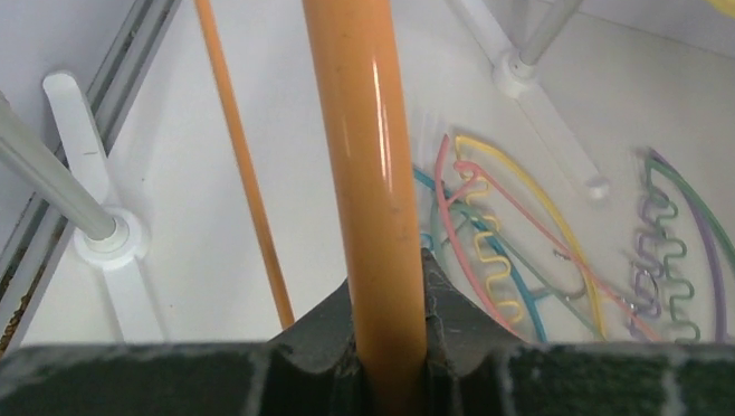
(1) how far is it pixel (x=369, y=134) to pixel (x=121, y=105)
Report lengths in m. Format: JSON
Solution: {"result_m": 0.563}
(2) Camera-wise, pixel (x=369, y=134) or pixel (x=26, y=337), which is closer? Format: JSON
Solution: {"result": "pixel (x=369, y=134)"}
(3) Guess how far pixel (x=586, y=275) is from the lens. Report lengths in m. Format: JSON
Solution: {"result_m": 0.521}
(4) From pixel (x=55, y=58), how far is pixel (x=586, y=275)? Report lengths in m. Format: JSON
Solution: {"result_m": 0.608}
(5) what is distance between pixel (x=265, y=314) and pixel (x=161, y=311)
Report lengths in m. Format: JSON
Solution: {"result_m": 0.094}
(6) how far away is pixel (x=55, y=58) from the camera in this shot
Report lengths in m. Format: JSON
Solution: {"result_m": 0.507}
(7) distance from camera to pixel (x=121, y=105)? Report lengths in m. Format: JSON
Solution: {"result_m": 0.547}
